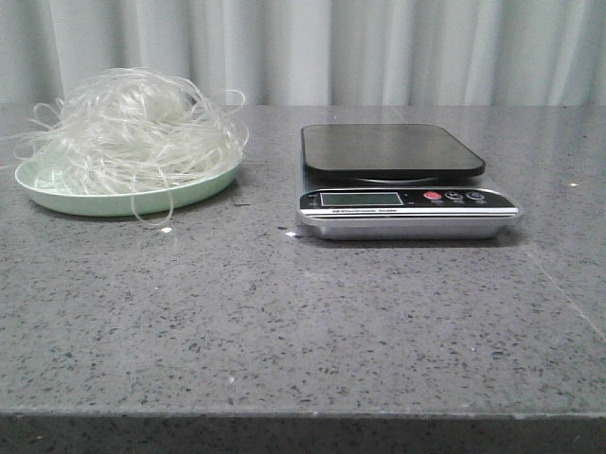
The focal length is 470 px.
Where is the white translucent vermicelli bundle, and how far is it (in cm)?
(129, 130), 34.3 cm
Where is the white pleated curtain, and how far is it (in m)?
(279, 53), 0.804 m
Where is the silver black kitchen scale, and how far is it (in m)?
(371, 182), 0.347 m
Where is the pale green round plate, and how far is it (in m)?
(69, 186), 0.356 m
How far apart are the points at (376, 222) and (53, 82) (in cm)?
78.7
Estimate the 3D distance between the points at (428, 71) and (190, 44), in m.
0.410
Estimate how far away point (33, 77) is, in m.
0.794
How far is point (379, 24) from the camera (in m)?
0.767
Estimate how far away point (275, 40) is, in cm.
80.1
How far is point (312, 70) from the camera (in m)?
0.741
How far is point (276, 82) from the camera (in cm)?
82.6
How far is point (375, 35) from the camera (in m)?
0.778
